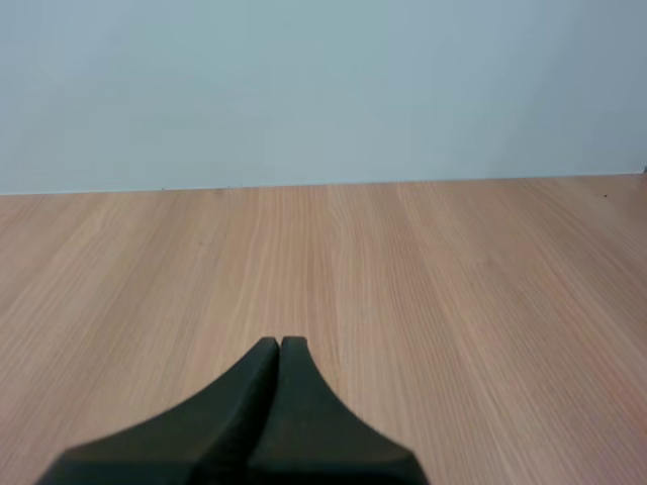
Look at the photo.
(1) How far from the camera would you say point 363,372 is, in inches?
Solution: 10.2 in.
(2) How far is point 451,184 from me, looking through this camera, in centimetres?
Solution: 47.9 cm.
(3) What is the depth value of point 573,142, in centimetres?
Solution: 46.8 cm.
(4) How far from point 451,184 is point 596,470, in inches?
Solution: 13.2 in.
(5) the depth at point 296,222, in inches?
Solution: 16.3 in.
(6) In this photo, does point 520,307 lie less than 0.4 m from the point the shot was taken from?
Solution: Yes.
